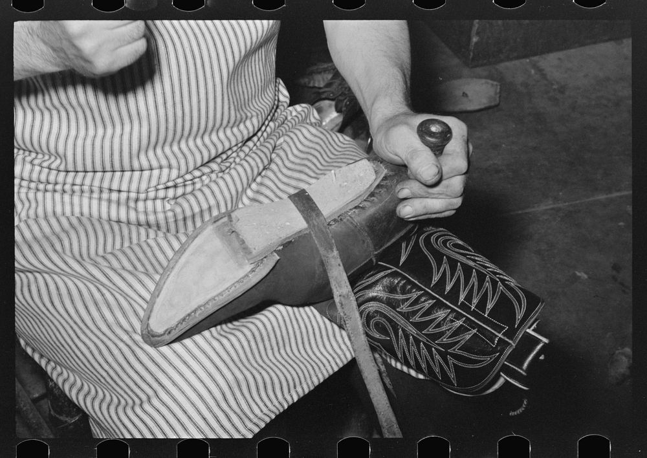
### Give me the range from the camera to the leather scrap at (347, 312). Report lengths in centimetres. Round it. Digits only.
111

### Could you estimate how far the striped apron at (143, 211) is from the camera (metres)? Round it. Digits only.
1.16

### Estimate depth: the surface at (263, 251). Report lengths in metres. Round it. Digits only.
1.05

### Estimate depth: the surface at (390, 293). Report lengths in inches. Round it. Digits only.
45

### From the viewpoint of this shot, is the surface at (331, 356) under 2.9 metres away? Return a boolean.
true

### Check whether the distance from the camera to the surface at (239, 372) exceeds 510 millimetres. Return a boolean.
true

